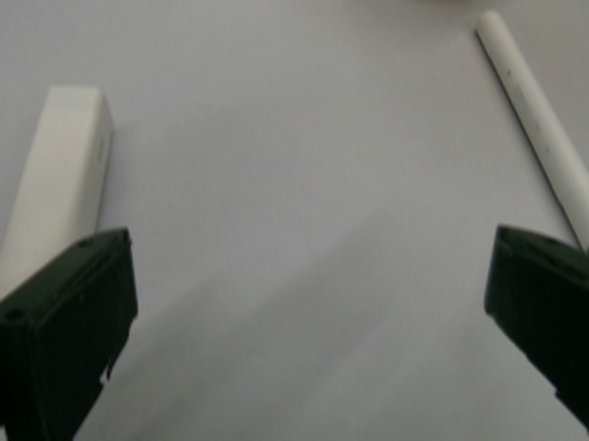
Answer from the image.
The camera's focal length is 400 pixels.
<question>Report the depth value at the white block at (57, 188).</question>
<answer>11.4 cm</answer>
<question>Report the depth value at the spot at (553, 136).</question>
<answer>17.5 cm</answer>
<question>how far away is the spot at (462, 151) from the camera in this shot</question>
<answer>17.7 cm</answer>
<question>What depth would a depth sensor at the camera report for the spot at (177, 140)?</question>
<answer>15.7 cm</answer>
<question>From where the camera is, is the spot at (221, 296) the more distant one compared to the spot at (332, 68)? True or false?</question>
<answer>False</answer>
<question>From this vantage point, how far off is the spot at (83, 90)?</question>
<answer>13.7 cm</answer>
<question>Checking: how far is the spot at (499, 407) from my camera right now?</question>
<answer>12.4 cm</answer>
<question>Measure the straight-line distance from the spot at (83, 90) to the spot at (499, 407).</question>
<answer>17.1 cm</answer>
